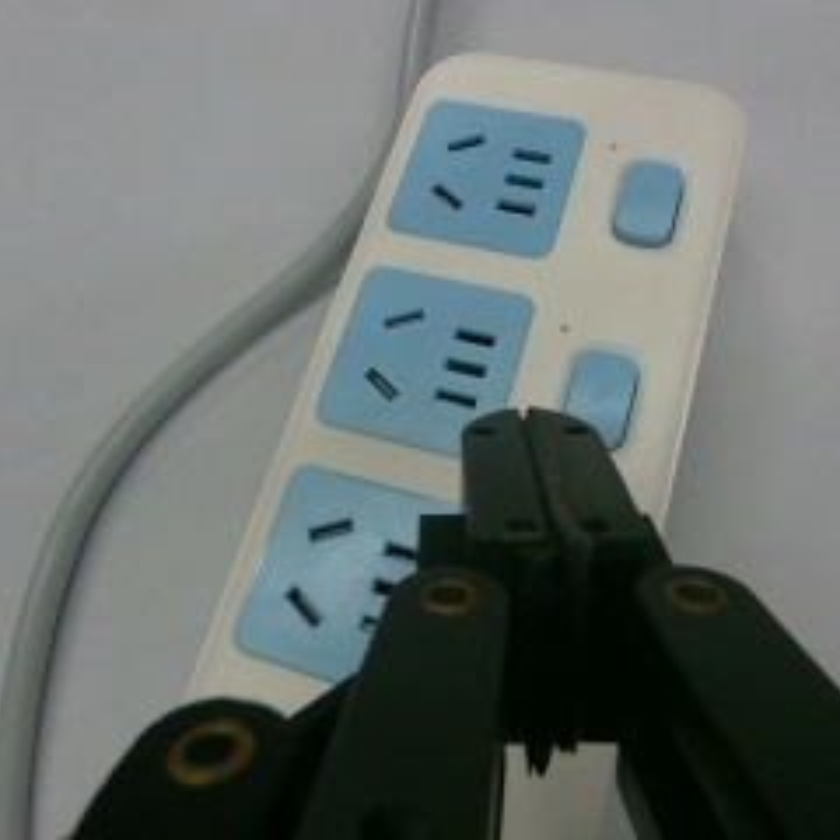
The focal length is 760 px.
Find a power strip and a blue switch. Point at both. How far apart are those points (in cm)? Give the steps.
Power strip: pixel (526, 288), depth ≈ 14.5 cm
Blue switch: pixel (649, 197), depth ≈ 14.7 cm
Gap across the image ≈ 3.0 cm
Depth gap = 14.7 - 14.5 = 0.2 cm
Distance = √(gap across the image² + depth gap²) = √(3.0² + 0.2²) = 3.0 cm
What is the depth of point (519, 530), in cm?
8.1
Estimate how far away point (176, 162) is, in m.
0.20
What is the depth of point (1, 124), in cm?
21.6
